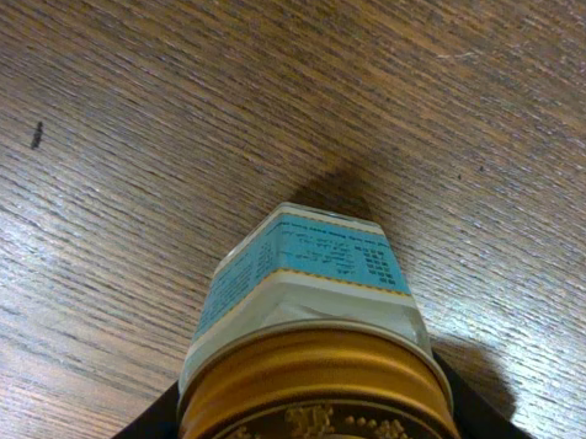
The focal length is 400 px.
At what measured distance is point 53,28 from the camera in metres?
0.08

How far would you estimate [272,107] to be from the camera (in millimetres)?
85

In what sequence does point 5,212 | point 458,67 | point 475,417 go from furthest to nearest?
point 5,212 → point 458,67 → point 475,417

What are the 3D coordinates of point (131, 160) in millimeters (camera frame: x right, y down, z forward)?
(-36, -13, 93)

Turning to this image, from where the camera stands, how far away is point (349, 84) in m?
0.08

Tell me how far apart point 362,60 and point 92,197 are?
0.07 m

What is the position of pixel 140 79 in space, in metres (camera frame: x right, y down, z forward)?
(-0.031, -0.029, 0.086)

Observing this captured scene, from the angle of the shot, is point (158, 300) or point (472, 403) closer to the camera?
point (472, 403)

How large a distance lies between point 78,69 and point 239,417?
7.6cm

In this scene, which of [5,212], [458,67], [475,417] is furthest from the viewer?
[5,212]

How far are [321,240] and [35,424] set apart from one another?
0.12m

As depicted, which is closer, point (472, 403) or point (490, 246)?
point (472, 403)

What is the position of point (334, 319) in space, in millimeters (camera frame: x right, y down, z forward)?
(6, 15, 60)

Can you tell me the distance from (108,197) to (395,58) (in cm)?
7.2

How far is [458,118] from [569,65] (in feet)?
0.08

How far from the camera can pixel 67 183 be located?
97 millimetres

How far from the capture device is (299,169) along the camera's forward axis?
9.0cm

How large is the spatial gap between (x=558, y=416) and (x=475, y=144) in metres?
0.09

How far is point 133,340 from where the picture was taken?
0.373 ft

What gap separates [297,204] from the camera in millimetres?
94

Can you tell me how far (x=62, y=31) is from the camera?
0.274 ft

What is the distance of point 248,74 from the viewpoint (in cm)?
8.3
